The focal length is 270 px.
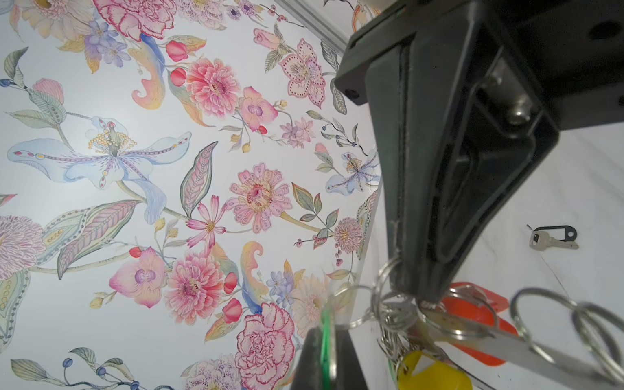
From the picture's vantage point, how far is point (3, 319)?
0.440 metres

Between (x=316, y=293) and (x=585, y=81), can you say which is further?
(x=316, y=293)

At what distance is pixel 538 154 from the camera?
99 mm

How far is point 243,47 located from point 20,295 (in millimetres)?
610

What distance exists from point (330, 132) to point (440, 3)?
702mm

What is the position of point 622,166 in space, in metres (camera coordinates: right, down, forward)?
(0.378, -0.032, 0.310)

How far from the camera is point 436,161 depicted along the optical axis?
81 mm

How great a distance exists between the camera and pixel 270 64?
71.8cm

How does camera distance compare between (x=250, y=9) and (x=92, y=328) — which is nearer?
(x=92, y=328)

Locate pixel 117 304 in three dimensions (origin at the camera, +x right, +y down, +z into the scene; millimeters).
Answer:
(-336, 178, 504)

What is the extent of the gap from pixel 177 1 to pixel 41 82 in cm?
30.8

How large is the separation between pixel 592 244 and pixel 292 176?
0.557 meters

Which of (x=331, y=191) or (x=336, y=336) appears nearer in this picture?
(x=336, y=336)

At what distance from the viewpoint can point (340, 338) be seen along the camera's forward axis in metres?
0.086

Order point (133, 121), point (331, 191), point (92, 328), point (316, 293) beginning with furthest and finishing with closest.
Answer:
point (331, 191) > point (316, 293) > point (133, 121) > point (92, 328)

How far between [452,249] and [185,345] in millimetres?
582

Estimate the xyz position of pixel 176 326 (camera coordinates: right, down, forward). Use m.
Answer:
(-0.251, 0.230, 0.536)

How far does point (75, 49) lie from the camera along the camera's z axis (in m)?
0.533

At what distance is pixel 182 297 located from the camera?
54.9 centimetres

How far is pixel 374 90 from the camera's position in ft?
0.340

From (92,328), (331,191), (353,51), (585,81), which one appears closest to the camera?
(585,81)

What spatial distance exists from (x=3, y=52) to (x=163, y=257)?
0.412 m

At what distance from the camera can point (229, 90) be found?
0.660 metres
